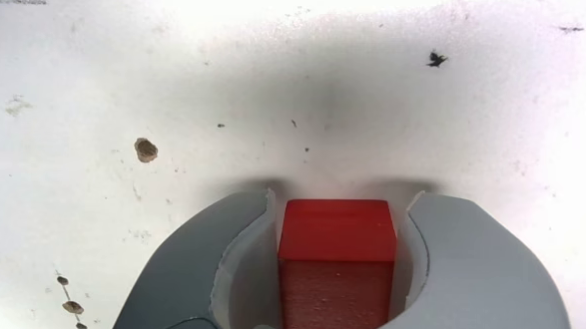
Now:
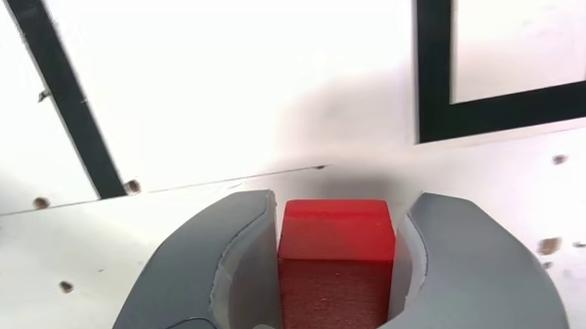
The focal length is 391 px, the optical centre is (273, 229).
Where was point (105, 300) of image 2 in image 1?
[209, 185]
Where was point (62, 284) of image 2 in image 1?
[140, 144]
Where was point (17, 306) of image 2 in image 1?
[48, 175]
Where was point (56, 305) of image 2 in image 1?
[118, 183]
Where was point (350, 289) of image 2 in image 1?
moved
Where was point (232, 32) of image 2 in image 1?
out of view
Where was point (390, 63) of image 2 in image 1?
out of view
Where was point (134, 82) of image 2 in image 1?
out of view
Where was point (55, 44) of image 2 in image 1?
out of view
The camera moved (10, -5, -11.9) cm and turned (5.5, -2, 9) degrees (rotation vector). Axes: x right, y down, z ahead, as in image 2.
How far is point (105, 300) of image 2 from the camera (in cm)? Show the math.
Same point in image 1: (209, 185)
Lens distortion: small
Corrected for the turn = (209, 185) rotated by (-5.5, 2, -9) degrees = (220, 232)
Disparity in x = 220 - 105 = 115 px
Pixels from centre = 220 - 273 = -53 px
Depth = (focal length * move right - pixels from centre * move ahead) / disparity = (391 * 10 - (-53) * (-11.9)) / 115 = (3910 - 630.7) / 115 = 3279.3 / 115 = 28.5 cm
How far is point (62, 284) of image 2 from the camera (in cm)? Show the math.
Same point in image 1: (140, 144)
Lens distortion: small
Corrected for the turn = (140, 144) rotated by (-5.5, 2, -9) degrees = (148, 203)
Disparity in x = 148 - 62 = 86 px
Pixels from centre = 148 - 273 = -125 px
Depth = (focal length * move right - pixels from centre * move ahead) / disparity = (391 * 10 - (-125) * (-11.9)) / 86 = (3910 - 1487.5) / 86 = 2422.5 / 86 = 28.2 cm
